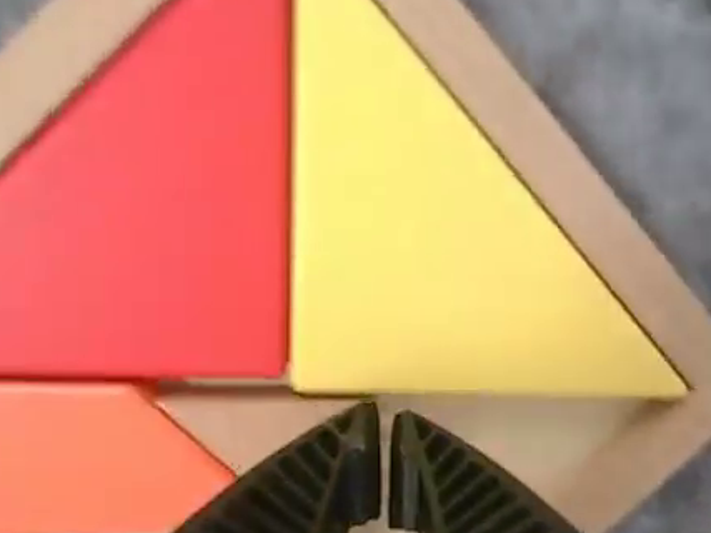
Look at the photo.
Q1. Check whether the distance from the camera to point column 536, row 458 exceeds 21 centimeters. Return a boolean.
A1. False

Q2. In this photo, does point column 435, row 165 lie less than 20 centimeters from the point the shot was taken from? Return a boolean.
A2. True

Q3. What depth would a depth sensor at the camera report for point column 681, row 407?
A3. About 12.6 centimeters

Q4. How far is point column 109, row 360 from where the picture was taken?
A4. About 11.9 centimeters

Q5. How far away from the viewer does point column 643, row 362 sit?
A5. About 12.3 centimeters

